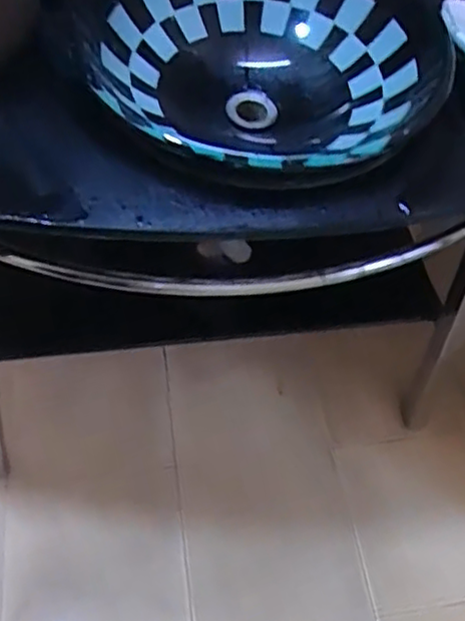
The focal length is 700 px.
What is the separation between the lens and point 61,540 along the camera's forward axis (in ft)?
4.012

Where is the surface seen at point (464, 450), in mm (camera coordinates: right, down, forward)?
(437, 263, 1327)

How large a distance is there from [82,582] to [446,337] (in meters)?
0.724

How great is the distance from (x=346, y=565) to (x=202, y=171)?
830mm

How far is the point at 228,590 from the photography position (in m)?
1.207

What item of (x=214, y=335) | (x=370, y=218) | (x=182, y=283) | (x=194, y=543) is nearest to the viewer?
(x=370, y=218)

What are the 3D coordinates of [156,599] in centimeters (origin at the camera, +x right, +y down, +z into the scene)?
(-12.5, 47.5, 118.9)

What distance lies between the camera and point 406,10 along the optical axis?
799mm

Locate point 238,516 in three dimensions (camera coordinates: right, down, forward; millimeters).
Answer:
(10, 365, 1273)

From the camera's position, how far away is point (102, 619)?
3.820 ft

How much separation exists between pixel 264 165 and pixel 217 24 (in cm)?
32.7

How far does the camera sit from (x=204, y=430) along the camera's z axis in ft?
4.232

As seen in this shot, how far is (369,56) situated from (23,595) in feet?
3.220

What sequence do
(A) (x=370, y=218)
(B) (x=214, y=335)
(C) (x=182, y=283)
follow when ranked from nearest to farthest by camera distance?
(A) (x=370, y=218), (C) (x=182, y=283), (B) (x=214, y=335)

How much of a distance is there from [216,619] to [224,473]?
237 millimetres

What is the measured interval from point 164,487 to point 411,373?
1.606 ft

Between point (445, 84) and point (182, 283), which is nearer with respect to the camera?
point (445, 84)

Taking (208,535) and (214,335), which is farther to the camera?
(208,535)

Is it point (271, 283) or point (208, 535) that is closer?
point (271, 283)

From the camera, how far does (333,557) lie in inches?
48.63

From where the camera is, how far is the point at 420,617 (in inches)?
46.76

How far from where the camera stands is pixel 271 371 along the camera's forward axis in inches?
50.82

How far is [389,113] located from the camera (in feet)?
2.481
